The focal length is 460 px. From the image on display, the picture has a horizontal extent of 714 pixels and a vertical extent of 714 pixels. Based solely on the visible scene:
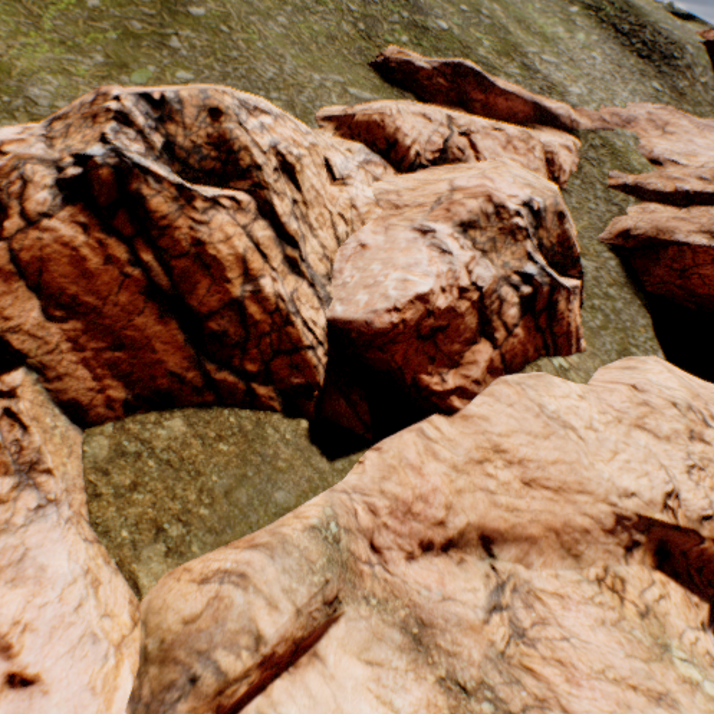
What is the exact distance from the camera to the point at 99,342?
1511cm

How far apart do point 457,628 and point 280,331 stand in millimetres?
11228

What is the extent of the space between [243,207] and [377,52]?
27.8 meters

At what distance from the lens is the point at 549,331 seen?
22460mm

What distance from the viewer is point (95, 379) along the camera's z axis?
1521cm

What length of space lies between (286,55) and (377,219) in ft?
54.3

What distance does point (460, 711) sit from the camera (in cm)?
1322

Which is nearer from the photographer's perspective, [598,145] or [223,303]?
[223,303]

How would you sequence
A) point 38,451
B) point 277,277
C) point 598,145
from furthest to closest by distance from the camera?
point 598,145 → point 277,277 → point 38,451

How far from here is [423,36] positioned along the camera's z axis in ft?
127

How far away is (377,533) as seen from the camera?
16.6m

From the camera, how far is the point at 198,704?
11.5 metres

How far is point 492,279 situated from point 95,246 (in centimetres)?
1517

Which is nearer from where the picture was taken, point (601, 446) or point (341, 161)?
point (601, 446)

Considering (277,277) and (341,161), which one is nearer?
(277,277)

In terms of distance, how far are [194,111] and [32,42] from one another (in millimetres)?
14555

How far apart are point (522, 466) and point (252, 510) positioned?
10082mm

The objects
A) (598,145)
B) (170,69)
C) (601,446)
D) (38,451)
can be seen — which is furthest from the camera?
(598,145)

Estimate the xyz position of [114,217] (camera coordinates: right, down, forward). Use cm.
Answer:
(-807, -465, 1465)

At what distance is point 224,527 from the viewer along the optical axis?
601 inches

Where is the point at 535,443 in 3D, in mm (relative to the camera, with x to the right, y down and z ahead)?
(6908, 3270, 18531)

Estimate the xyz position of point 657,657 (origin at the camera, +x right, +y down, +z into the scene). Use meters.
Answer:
(9.05, 8.99, 15.09)

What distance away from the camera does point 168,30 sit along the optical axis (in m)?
26.8
